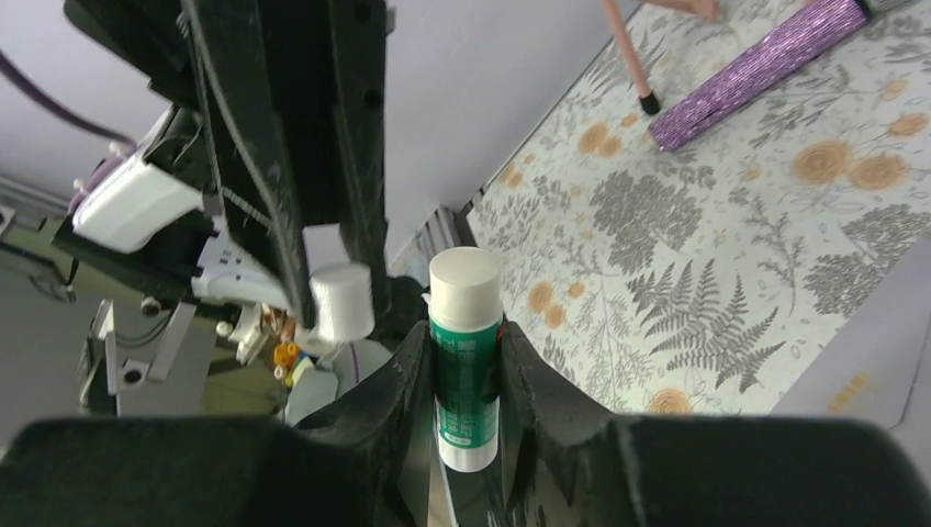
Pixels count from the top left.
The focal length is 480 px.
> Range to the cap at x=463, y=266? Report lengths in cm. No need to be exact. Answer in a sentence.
Measured from the camera, the cap at x=463, y=266 is 12 centimeters away.
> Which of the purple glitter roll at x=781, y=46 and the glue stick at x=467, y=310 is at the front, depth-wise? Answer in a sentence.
Of the two, the purple glitter roll at x=781, y=46 and the glue stick at x=467, y=310, the one nearest the camera is the glue stick.
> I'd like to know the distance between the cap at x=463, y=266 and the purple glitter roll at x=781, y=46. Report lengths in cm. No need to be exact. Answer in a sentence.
As the crow flies, the cap at x=463, y=266 to the purple glitter roll at x=781, y=46 is 44 centimeters.
